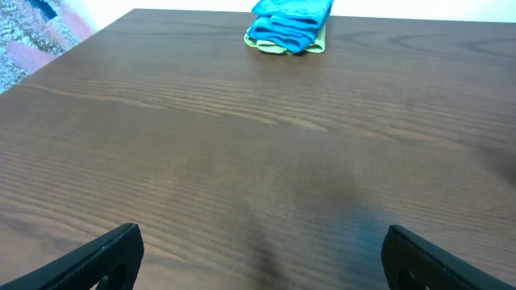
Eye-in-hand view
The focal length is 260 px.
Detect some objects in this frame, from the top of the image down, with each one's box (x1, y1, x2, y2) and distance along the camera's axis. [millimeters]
1. blue folded towel: [248, 0, 333, 52]; 406 mm
2. fluffy multicolored blanket: [0, 0, 94, 93]; 668 mm
3. light green folded cloth: [244, 26, 326, 54]; 437 mm

